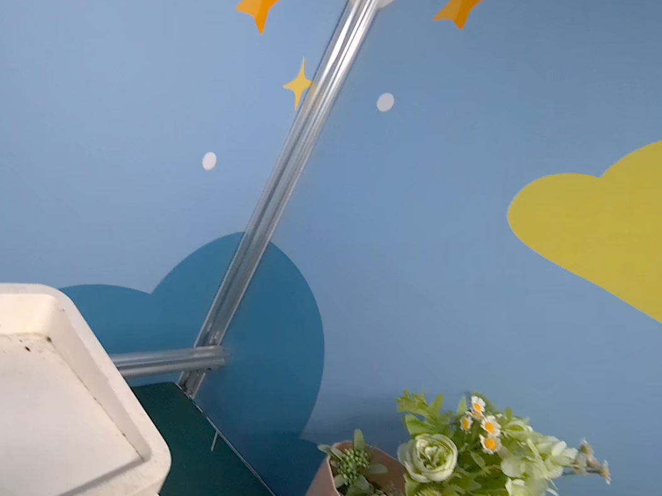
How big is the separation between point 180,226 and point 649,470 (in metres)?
0.642

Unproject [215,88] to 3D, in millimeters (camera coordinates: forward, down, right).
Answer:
(557, -187, -151)

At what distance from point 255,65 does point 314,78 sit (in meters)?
0.125

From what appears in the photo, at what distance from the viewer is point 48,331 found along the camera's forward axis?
30.0 centimetres

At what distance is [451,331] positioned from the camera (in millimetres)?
616

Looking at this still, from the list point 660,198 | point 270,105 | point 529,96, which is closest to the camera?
point 660,198

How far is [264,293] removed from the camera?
2.471 feet

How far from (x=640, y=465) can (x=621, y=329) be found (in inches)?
5.66

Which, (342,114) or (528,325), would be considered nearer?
(528,325)

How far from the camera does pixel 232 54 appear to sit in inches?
21.90

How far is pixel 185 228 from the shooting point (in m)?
0.631

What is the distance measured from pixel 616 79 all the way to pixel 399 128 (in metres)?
0.226

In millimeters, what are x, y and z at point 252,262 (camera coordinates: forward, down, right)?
(755, 26, -144)

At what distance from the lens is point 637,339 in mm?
535

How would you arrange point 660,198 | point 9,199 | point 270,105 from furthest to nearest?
point 270,105 > point 660,198 > point 9,199

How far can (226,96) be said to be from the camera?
0.578 meters

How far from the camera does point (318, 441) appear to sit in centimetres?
69.4

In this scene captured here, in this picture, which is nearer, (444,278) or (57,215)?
(57,215)

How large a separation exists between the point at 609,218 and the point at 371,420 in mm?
377

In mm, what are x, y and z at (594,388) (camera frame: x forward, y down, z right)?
(546, 158, 297)

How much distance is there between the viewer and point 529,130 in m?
0.595

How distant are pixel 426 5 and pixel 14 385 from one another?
0.650 metres
